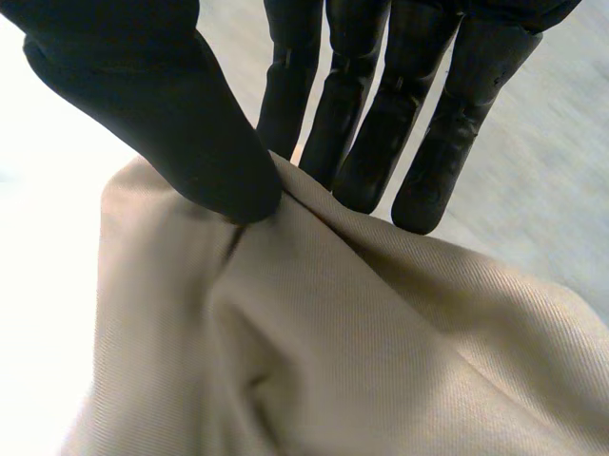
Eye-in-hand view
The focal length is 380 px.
From the lens, the point at (x=265, y=53) is about 28 inches away.
In this image, the depth of the point at (x=528, y=138) is roughly 19 inches.
Relative to the camera, the point at (x=200, y=18) sits at a depth of 31 inches.
Comparing the point at (x=83, y=124) and the point at (x=531, y=111), the more distant object is the point at (x=83, y=124).
The point at (x=597, y=170) lies at roughly 18 inches from the camera.
